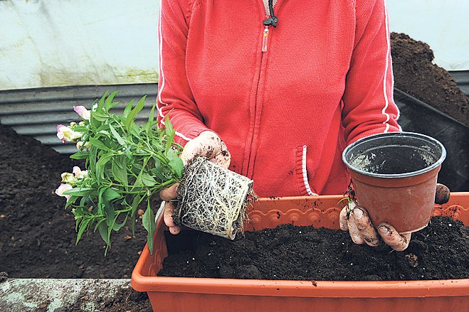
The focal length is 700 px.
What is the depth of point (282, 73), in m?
1.087
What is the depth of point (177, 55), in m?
1.155
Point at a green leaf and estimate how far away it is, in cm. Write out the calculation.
Pixel: (149, 225)
Edge pixels: (147, 200), (151, 253)
Size in the image = √((151 - 147)² + (253 - 200)²) = 53 px
Actual size ≈ 7.2 cm
Depth = focal length × actual size / size in the image = 700 × 7.2 / 53 = 95.1 cm
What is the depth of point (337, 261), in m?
0.959
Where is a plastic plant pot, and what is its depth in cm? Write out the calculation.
Pixel: (396, 177)
Edge pixels: (376, 134), (420, 229)
Size in the image = √((420 - 376)² + (229 - 134)²) = 105 px
Actual size ≈ 13.0 cm
Depth = focal length × actual size / size in the image = 700 × 13.0 / 105 = 86.7 cm
